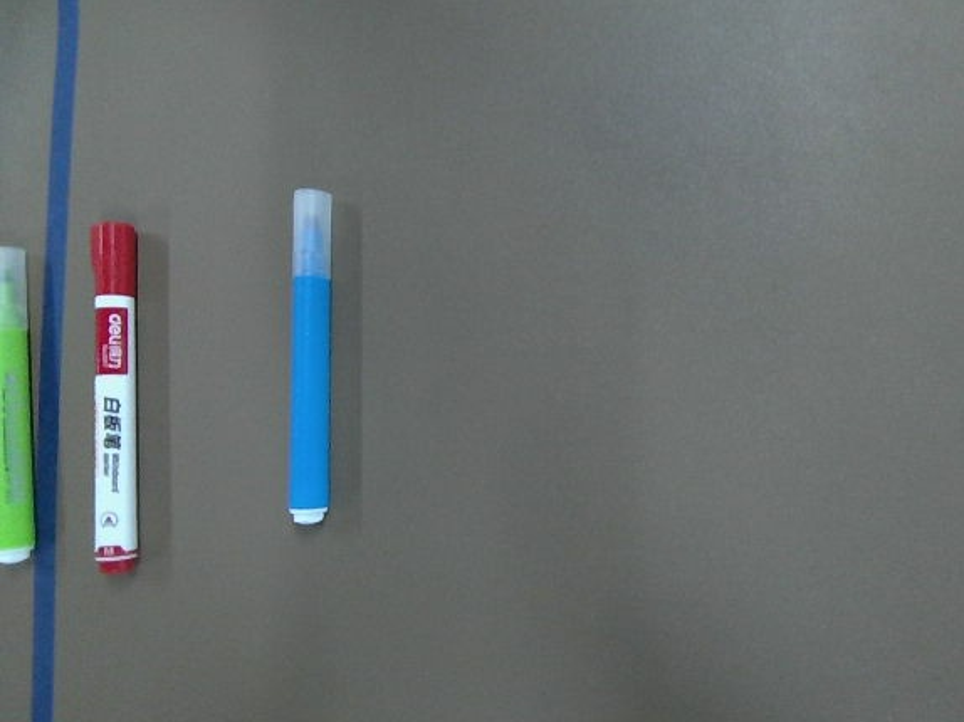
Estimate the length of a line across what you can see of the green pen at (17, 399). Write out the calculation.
Actual size ≈ 13.4 cm
Endpoints: (17, 249), (17, 561)
Apparent size = 561 - 249 = 312 px
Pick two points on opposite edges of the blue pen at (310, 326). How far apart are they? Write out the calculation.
Actual size ≈ 13.4 cm
Endpoints: (308, 523), (313, 190)
Apparent size = √((313 - 308)² + (523 - 190)²) = 333 px
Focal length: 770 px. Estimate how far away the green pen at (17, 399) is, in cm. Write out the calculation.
Depth = focal length · actual size / apparent size = 770 · 13.4 / 312 = 33.1 cm
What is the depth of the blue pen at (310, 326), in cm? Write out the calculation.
Depth = focal length · actual size / apparent size = 770 · 13.4 / 333 = 31.0 cm
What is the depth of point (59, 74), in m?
0.34
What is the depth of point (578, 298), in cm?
31.1
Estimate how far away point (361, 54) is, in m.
0.33
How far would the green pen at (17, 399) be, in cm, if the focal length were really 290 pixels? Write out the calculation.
Depth = focal length · actual size / apparent size = 290 · 13.4 / 312 = 12.5 cm
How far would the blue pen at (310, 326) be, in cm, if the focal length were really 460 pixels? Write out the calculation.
Depth = focal length · actual size / apparent size = 460 · 13.4 / 333 = 18.5 cm
